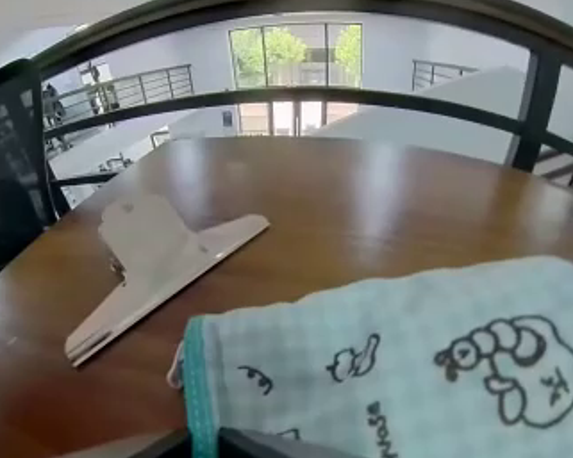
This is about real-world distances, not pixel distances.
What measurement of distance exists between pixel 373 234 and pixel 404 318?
0.092 meters

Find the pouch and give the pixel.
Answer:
(473, 371)

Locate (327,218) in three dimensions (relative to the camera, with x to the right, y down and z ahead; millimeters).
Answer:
(36, -10, 246)

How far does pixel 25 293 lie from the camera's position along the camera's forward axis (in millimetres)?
155

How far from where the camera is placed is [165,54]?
5.279m

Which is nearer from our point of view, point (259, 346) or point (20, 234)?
point (259, 346)

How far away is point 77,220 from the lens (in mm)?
259

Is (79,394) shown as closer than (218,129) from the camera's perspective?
Yes

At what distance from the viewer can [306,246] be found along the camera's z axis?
0.693 ft

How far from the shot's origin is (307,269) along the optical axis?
0.619 ft

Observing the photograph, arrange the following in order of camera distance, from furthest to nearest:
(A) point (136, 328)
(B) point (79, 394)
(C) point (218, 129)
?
1. (C) point (218, 129)
2. (A) point (136, 328)
3. (B) point (79, 394)

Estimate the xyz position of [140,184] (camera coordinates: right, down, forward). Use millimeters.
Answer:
(-191, -68, 330)

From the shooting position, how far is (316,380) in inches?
4.47

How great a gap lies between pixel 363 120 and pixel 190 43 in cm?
550.1

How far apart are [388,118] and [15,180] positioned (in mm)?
2098

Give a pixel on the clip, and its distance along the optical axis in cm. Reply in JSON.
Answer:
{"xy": [152, 269], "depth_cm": 16.4}

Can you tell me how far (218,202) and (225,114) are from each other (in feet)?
23.831

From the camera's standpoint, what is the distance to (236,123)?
6914 millimetres

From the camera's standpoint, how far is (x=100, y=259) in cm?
19.6
